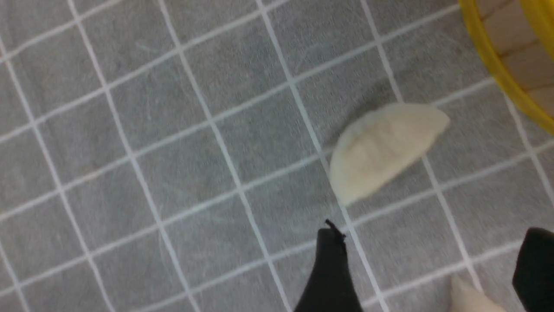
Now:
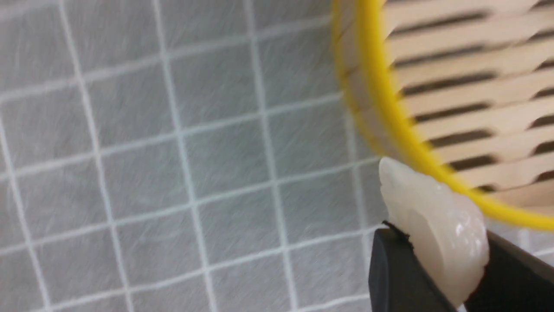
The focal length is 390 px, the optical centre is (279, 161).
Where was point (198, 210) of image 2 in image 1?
[357, 233]
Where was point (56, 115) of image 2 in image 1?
[194, 157]
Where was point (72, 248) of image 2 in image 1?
[231, 291]
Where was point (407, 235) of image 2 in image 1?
on the gripper
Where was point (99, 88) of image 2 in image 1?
[232, 121]
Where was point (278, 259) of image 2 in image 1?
[456, 274]
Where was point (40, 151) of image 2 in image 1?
[184, 196]
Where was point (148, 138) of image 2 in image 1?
[290, 164]
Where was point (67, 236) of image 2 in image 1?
[224, 279]
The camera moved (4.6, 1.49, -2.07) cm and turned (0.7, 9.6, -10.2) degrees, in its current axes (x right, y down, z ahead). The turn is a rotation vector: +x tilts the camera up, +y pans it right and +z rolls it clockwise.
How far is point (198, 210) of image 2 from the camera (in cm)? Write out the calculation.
Same point in image 1: (357, 233)
Lens distortion: small
Without the rotation = (357, 233) rotated by (-0.7, -9.6, 10.2) degrees = (277, 243)
Disparity in x = 277 - 198 = 79 px
Pixels from centre = 277 - 279 = -2 px
Depth = (focal length * move right - pixels from centre * move ahead) / disparity = (390 * 4.6 - (-2) * (-2.07)) / 79 = (1794 - 4.14) / 79 = 1789.86 / 79 = 22.7 cm
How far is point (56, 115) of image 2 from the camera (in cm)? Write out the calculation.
Same point in image 1: (194, 157)
Lens distortion: small
Without the rotation = (194, 157) rotated by (-0.7, -9.6, 10.2) degrees = (124, 140)
Disparity in x = 124 - 56 = 68 px
Pixels from centre = 124 - 279 = -155 px
Depth = (focal length * move right - pixels from centre * move ahead) / disparity = (390 * 4.6 - (-155) * (-2.07)) / 68 = (1794 - 320.85) / 68 = 1473.15 / 68 = 21.7 cm
